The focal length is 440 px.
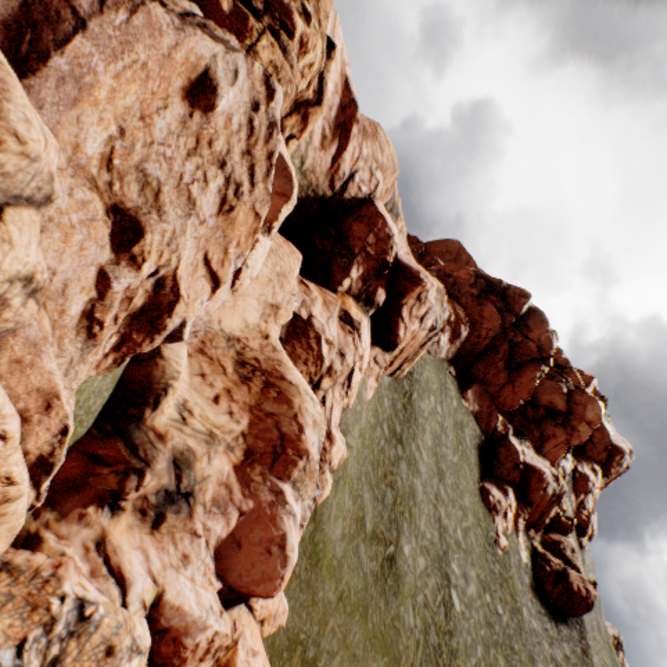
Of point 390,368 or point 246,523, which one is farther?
point 390,368

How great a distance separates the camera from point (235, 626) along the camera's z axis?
10.6m

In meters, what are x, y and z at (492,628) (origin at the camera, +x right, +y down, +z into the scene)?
(11.68, 21.72, 31.61)

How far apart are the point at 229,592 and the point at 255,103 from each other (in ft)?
35.2

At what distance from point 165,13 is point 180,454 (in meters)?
8.03

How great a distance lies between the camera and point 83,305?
6851 mm

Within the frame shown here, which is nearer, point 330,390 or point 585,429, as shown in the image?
point 330,390

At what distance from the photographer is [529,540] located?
4493 cm

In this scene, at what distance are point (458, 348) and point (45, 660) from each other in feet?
133

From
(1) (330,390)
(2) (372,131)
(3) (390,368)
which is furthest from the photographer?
(3) (390,368)

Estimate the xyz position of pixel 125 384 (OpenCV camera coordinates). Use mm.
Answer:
(-4591, 1147, 9568)

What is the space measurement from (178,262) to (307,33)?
991cm

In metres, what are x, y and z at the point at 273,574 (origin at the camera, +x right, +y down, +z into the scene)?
(-1.50, 6.04, 10.66)

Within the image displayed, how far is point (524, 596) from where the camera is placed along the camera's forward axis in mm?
38412

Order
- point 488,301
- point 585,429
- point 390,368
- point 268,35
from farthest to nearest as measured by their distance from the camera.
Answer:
1. point 585,429
2. point 488,301
3. point 390,368
4. point 268,35

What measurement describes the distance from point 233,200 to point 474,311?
40091mm

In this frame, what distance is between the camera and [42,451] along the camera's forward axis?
6.83 m

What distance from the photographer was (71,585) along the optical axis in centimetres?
715

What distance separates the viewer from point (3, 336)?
12.2ft

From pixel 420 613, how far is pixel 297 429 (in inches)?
731

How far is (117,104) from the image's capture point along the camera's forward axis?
19.6 feet

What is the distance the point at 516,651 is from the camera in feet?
107
